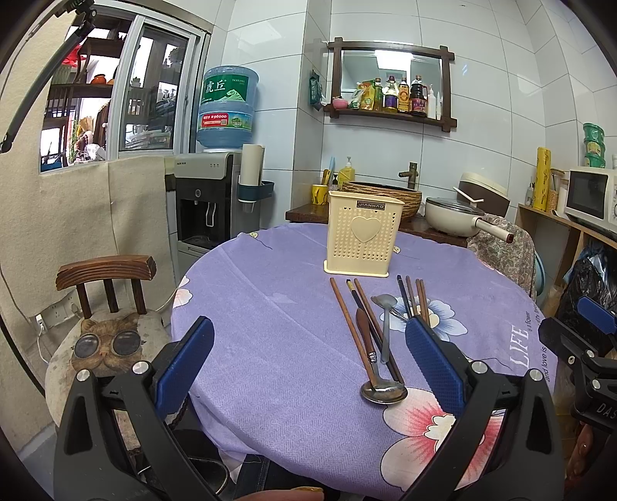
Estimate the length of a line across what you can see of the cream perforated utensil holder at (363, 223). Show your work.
Physical span ≈ 12.9 cm
Edges: (328, 232), (395, 237)
Span in pixels = √((395 - 328)² + (237 - 232)²) = 67 px
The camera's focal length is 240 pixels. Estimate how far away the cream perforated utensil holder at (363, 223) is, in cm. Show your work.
Distance = focal length · physical span / span in pixels = 240 · 12.9 / 67 = 46.2 cm
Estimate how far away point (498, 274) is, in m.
0.471
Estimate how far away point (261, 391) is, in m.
0.195
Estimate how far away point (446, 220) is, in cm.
81.7
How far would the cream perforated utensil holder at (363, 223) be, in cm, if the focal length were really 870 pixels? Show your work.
Distance = focal length · physical span / span in pixels = 870 · 12.9 / 67 = 167.5 cm
